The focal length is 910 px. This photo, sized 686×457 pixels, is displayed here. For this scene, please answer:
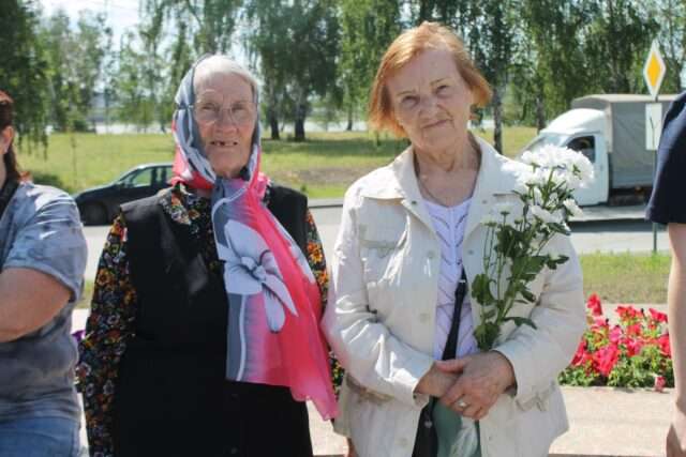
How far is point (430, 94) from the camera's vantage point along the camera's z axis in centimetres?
290

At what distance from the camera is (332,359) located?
10.7 ft

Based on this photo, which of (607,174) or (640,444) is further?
(607,174)

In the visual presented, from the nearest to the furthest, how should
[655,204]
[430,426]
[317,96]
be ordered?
1. [655,204]
2. [430,426]
3. [317,96]

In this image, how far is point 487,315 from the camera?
273 centimetres

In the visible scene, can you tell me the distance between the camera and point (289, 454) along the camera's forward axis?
305 centimetres

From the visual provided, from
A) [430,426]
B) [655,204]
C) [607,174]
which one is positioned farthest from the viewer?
[607,174]

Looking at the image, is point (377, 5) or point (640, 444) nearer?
point (640, 444)

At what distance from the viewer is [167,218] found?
3.02 metres

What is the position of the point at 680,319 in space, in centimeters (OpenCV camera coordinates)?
(86, 23, 232)

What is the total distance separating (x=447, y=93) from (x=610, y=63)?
24549mm

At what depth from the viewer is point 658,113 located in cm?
1319

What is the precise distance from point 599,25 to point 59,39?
48.1 m

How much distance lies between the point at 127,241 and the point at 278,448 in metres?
0.85

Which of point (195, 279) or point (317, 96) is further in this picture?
point (317, 96)

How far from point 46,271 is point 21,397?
40 cm

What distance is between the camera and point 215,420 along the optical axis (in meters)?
2.96

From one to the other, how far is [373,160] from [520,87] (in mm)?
10615

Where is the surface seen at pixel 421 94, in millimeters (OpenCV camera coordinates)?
(252, -428, 2906)

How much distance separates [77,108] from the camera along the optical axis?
38.5 meters

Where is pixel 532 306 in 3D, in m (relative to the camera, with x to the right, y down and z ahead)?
(0.60, 0.25, 2.88)

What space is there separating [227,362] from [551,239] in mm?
1087

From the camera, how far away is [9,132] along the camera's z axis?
2791mm
